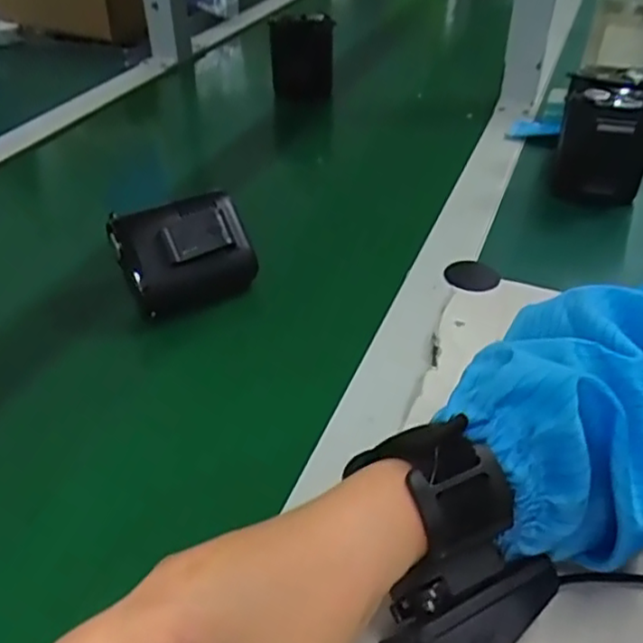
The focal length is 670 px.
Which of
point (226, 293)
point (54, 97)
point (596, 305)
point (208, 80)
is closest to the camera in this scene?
point (596, 305)

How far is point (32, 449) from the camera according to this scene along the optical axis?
0.508 meters

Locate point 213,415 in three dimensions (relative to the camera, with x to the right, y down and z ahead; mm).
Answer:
(-78, 68, 481)

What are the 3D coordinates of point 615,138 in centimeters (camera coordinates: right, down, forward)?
(22.7, -14.2, 51.5)

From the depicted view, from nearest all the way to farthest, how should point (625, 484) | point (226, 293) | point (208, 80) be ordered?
point (625, 484)
point (226, 293)
point (208, 80)

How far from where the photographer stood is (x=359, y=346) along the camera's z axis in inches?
59.11

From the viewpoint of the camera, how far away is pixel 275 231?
1291mm

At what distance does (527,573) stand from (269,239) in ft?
3.661

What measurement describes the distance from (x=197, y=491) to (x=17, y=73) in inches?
26.39

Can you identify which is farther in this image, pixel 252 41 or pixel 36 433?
pixel 252 41

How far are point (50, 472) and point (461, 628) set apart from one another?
381 millimetres

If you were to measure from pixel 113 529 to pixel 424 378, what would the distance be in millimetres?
293

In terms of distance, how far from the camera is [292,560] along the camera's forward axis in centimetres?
20.0

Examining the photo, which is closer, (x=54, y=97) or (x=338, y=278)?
(x=54, y=97)

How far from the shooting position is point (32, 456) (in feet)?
1.668

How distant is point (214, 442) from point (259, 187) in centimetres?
77.5

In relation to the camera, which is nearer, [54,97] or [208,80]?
[54,97]

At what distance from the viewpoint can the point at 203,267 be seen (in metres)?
0.433

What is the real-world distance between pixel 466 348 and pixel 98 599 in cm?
35.0

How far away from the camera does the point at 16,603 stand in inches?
19.95

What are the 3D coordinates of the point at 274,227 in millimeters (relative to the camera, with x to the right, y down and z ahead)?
(-89, -181, 1274)

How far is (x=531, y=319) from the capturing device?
1.084 feet

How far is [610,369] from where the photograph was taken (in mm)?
257
